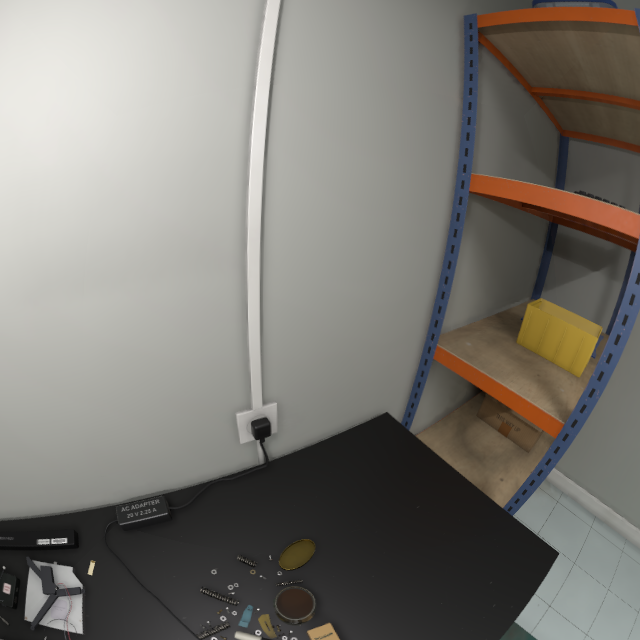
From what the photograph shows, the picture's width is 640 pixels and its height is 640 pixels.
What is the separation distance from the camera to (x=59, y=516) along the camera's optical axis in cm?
34.7

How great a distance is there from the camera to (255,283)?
431 mm

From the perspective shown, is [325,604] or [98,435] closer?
[325,604]

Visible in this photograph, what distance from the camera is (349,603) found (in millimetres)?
326

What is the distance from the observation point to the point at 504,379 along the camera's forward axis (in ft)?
1.940

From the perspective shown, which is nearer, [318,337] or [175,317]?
[175,317]

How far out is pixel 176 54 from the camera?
0.789ft

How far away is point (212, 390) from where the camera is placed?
1.564 feet

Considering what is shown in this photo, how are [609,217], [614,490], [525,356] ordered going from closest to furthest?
[609,217], [525,356], [614,490]

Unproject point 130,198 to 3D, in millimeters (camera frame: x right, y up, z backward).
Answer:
(-232, 149, -298)

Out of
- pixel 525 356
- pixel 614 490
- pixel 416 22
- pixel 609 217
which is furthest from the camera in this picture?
pixel 614 490

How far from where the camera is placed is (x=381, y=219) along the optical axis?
52.6cm

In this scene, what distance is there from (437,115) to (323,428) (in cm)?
74.6

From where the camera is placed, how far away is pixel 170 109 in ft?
0.902

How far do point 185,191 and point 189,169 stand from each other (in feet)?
0.095

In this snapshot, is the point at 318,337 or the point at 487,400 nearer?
the point at 318,337

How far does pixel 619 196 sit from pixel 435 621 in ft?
5.359

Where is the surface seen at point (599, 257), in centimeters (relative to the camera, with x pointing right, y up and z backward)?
(129.7, 29.0, -95.1)

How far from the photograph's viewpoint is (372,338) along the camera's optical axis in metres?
0.645

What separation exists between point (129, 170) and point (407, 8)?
23.14 inches

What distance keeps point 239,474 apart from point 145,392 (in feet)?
0.892

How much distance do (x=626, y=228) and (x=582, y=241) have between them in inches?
41.11

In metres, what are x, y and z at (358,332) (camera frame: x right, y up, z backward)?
(0.079, -0.026, -0.613)
